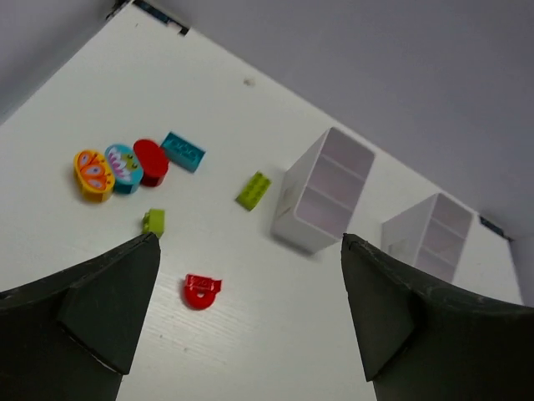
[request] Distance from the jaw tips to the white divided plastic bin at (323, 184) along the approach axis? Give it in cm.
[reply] Approximately 29 cm.
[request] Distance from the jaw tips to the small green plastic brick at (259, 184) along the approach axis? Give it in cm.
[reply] Approximately 29 cm.
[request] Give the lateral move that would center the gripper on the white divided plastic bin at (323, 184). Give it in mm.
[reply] Right 108 mm.
